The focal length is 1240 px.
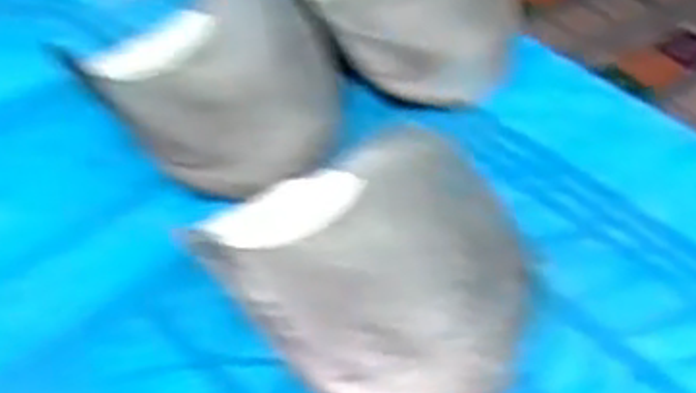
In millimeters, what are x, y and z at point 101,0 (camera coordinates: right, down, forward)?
(-123, -98, 656)

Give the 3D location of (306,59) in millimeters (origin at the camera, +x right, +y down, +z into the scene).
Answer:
(-17, -60, 556)

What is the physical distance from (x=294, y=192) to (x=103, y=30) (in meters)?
0.176

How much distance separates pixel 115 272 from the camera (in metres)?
0.493

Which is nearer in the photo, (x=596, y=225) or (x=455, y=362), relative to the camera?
(x=455, y=362)

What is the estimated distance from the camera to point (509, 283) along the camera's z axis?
44.3 cm

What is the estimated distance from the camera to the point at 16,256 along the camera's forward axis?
0.506m

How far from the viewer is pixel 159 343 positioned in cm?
46.4

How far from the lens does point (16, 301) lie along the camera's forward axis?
48.6 centimetres

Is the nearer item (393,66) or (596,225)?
(596,225)

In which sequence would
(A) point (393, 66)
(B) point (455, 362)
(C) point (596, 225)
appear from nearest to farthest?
(B) point (455, 362) < (C) point (596, 225) < (A) point (393, 66)

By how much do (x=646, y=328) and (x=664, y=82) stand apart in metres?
1.429

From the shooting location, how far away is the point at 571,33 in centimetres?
180.8

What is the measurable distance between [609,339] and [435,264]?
7.0 centimetres

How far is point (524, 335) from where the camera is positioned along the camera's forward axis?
44.0 cm

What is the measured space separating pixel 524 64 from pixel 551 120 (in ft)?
0.148

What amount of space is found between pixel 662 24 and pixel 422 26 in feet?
4.157

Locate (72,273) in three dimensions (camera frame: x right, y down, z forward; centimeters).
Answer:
(-10.6, 3.1, 49.5)

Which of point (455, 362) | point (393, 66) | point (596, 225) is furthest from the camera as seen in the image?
point (393, 66)

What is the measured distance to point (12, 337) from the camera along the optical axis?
47.2 cm

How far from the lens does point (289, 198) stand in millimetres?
509
